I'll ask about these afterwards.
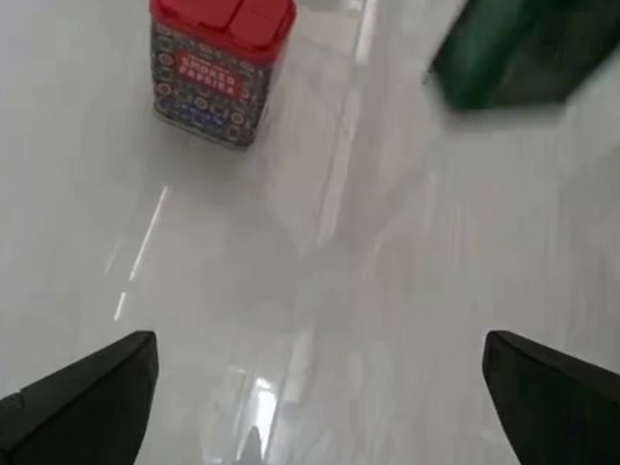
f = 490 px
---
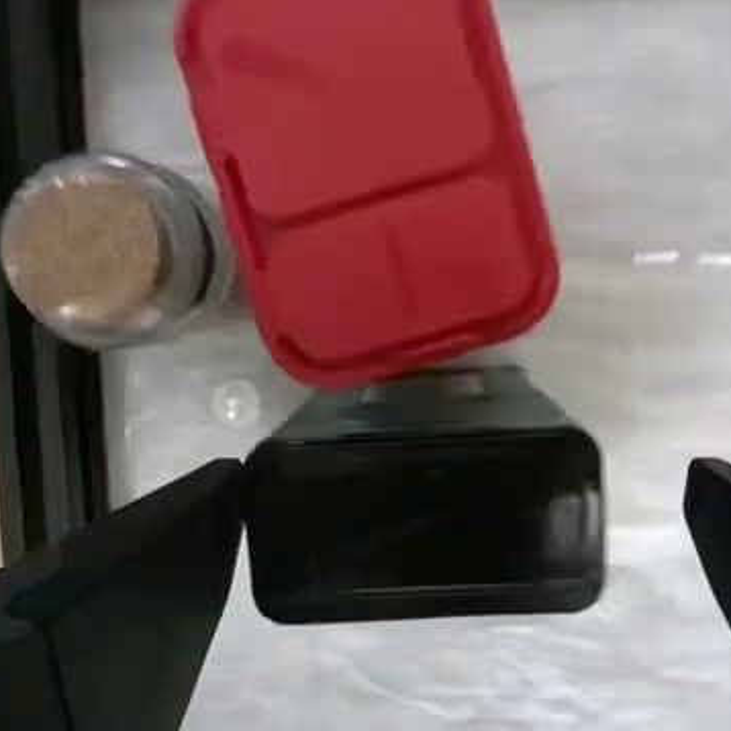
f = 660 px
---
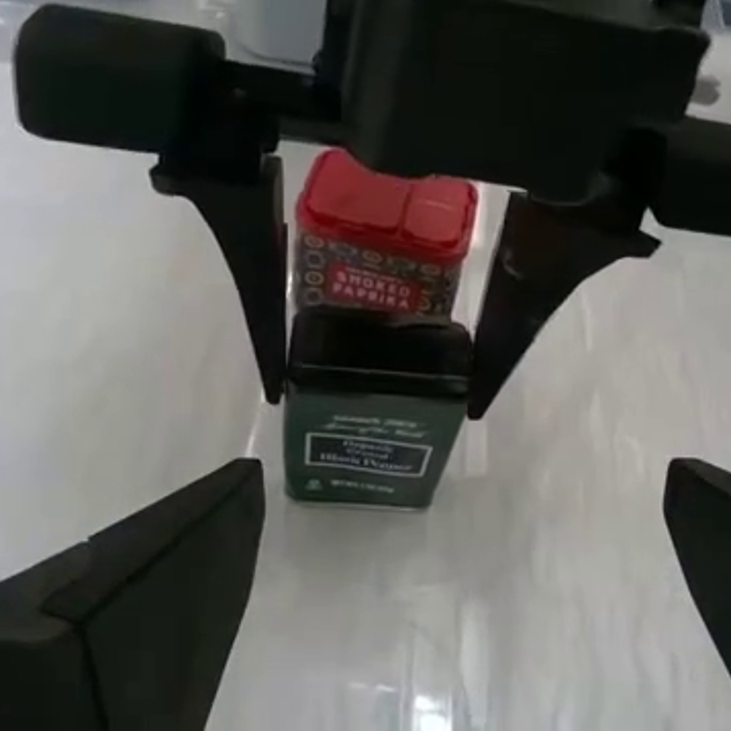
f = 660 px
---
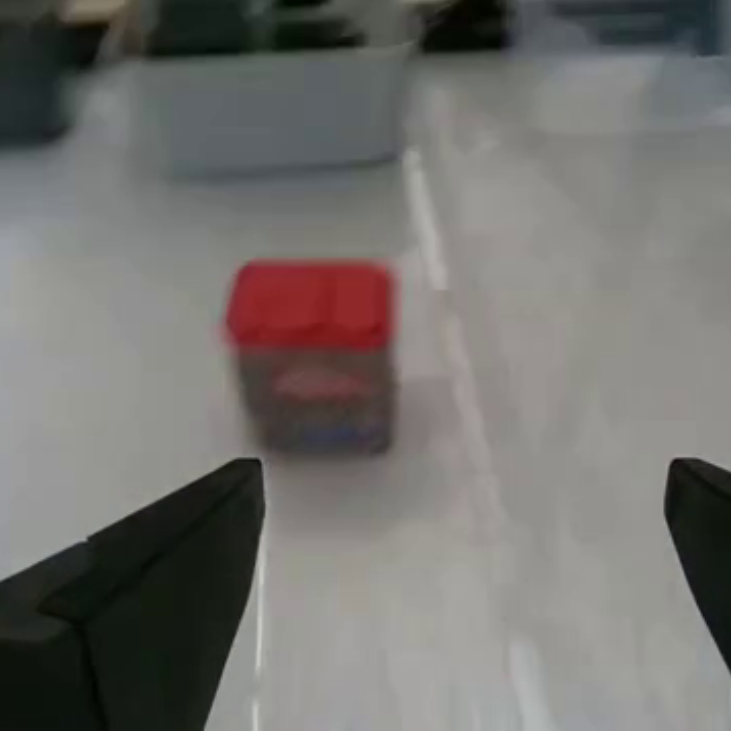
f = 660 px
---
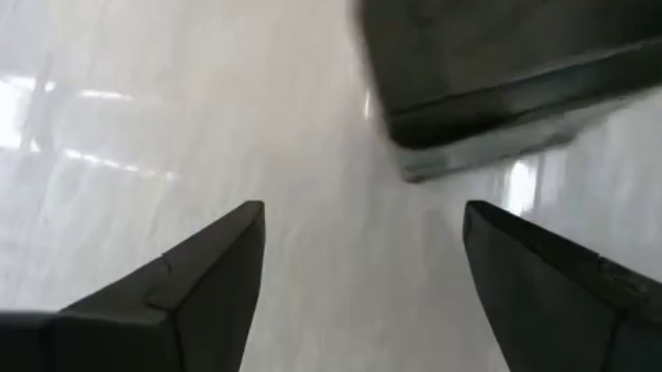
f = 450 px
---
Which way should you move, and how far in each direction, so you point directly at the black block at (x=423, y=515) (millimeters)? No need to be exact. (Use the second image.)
8 mm left / 1 mm down.
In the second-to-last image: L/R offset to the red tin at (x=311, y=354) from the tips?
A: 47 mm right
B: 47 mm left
B
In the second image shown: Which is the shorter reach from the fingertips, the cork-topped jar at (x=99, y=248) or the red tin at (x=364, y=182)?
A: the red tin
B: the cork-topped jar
A
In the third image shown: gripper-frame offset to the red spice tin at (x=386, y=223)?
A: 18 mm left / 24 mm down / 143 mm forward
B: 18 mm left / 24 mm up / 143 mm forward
B
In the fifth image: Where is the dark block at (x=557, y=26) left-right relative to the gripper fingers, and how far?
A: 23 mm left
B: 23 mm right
B
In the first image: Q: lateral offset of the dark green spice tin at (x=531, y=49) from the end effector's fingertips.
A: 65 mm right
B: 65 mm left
A
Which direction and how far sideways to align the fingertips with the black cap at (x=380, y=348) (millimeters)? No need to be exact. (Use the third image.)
19 mm left.
